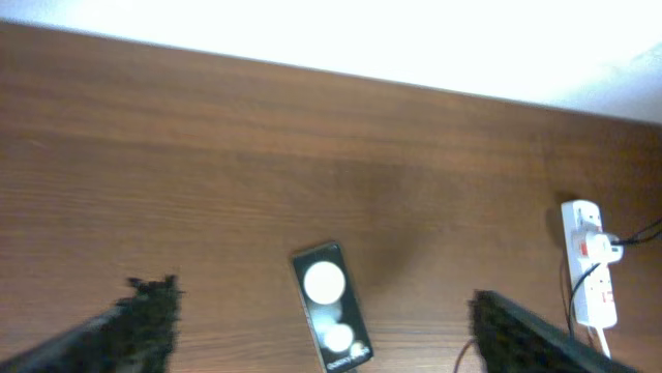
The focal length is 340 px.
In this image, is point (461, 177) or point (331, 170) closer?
point (331, 170)

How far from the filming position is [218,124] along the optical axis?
0.475 metres

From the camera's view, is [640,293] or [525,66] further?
[640,293]

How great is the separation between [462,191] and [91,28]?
59.5cm

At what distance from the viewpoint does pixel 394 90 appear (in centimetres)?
56.5

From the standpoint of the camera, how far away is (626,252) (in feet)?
2.034

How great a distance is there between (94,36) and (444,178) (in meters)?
0.554

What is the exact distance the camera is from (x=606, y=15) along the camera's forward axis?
420 millimetres

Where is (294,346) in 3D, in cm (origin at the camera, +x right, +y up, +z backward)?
(-4.9, -20.7, -43.5)

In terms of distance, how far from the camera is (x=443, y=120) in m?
0.578

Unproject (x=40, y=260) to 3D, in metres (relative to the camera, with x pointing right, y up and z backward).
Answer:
(-0.337, -0.085, -0.385)

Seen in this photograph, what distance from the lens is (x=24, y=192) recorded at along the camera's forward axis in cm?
39.6

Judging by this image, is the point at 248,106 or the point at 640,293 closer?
the point at 248,106

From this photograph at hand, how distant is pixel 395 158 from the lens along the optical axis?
53.7 centimetres

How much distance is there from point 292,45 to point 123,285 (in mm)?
385

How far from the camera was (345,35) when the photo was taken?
1.514ft

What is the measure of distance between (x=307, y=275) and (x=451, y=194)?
0.883 feet
